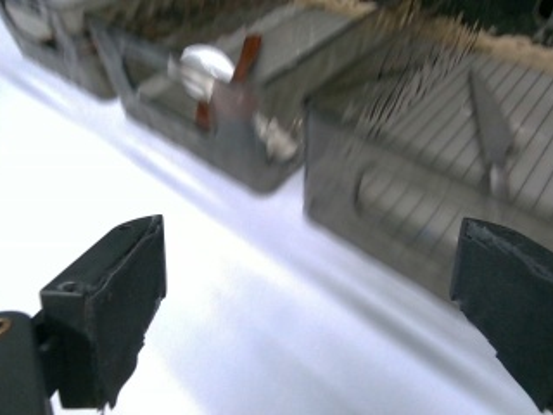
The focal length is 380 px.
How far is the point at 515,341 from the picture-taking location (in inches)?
3.01

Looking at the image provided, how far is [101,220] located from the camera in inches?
8.83

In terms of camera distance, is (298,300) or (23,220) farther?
(23,220)

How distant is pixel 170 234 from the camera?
0.215 metres

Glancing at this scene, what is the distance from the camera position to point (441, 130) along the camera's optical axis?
0.854ft

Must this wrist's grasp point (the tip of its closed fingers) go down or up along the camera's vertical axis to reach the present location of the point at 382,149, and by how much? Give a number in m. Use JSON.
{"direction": "up", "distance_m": 0.029}

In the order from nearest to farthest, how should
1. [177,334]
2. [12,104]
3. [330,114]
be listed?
[330,114] → [177,334] → [12,104]

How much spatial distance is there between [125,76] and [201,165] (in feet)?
0.255

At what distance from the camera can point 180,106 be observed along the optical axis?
0.292 meters

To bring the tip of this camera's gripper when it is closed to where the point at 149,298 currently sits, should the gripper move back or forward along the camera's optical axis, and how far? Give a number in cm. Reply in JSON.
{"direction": "back", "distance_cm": 2.9}

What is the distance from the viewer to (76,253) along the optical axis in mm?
209

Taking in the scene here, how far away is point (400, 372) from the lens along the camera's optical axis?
16.0 cm

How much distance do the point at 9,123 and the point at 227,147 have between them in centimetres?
20.4

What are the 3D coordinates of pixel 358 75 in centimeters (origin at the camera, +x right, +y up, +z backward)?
(4.3, 6.9, -19.5)

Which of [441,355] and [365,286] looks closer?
[441,355]

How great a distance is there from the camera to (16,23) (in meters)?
0.323

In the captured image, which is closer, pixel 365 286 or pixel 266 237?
pixel 365 286

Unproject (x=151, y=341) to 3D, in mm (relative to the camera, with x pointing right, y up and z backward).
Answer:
(-59, -63, -175)

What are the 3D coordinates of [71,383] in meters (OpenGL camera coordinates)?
(-0.036, -0.031, -0.065)

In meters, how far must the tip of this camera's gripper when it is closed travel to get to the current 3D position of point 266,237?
0.099

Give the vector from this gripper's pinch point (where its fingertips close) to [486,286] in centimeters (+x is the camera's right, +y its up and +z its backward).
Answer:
(4.0, -1.1, 2.8)

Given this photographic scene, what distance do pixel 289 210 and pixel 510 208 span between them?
0.391 feet

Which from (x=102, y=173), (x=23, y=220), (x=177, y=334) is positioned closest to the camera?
(x=177, y=334)

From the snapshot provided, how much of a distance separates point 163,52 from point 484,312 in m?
0.189

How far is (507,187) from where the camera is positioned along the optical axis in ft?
0.725

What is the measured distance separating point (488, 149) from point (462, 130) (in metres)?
0.023

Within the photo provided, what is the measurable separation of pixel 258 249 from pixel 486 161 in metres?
0.155
